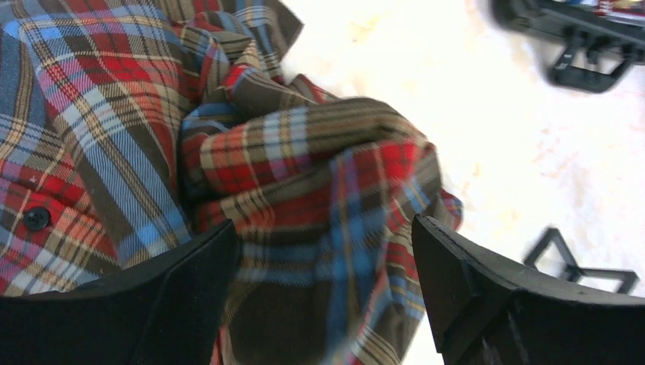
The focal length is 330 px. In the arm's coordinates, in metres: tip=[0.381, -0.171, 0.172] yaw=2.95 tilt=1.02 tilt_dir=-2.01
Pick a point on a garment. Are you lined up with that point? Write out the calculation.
Garment: at (304, 167)
Spot straight below the gripper: (327, 225)
Gap right in the picture ≈ -0.010 m
Gap up in the picture ≈ 0.027 m
Picture right, in the arm's axes = (cos(yaw), sin(yaw)) = (cos(2.95), sin(2.95)) = (-0.982, 0.190)
Picture up, in the arm's axes = (-sin(yaw), cos(yaw)) = (-0.190, -0.982)
Move = gap right × picture right + gap up × picture up = -0.010 × (-0.982, 0.190) + 0.027 × (-0.190, -0.982) = (0.005, -0.028) m
Goal = tip + move = (0.381, -0.171) + (0.005, -0.028) = (0.386, -0.199) m
Length of the move = √(0.005² + (-0.028)²) = 0.028 m
Lined up (within 0.02 m)? 0.028 ≥ 0.02, so no
